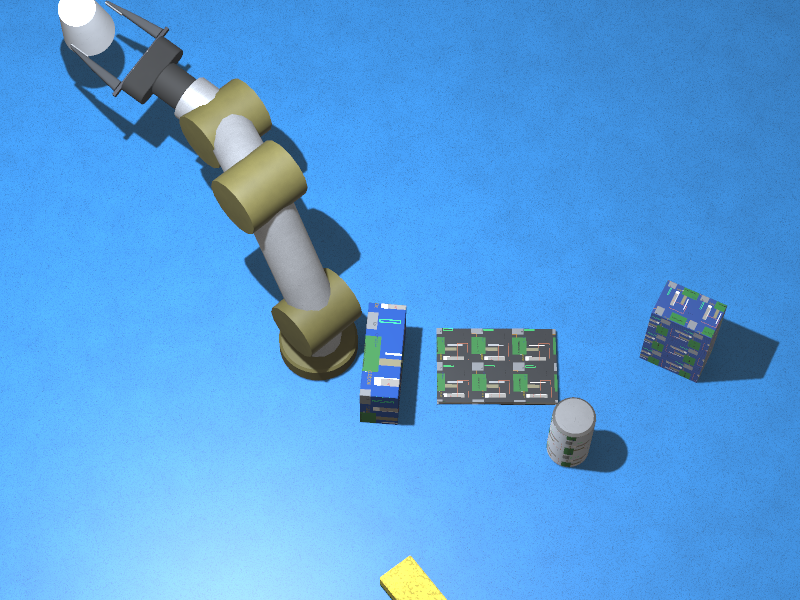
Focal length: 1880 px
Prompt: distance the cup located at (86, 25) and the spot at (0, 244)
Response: Close to 0.45 metres.

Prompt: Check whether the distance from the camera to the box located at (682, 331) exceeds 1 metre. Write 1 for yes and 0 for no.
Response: 1

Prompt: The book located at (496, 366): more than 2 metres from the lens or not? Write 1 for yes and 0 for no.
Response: 1

